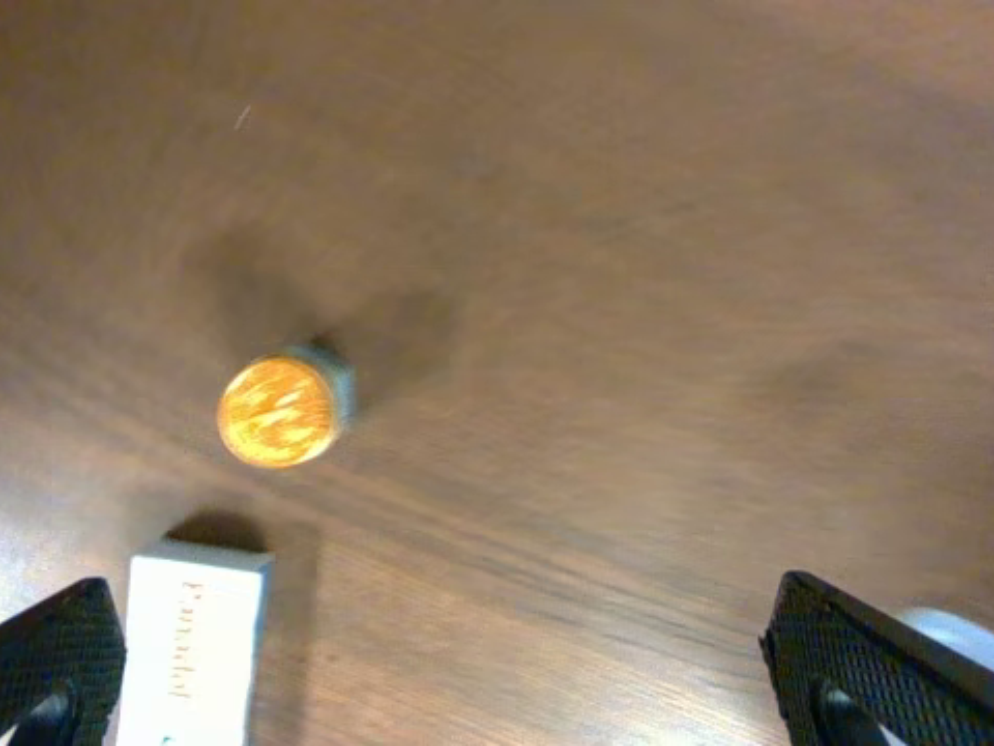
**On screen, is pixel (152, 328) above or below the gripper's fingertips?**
above

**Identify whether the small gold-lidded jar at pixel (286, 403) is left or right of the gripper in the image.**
left

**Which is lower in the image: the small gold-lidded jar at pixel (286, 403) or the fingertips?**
the fingertips

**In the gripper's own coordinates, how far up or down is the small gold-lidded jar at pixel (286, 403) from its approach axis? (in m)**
down by 0.040 m

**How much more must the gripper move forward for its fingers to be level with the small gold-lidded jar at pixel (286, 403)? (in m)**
0.135 m

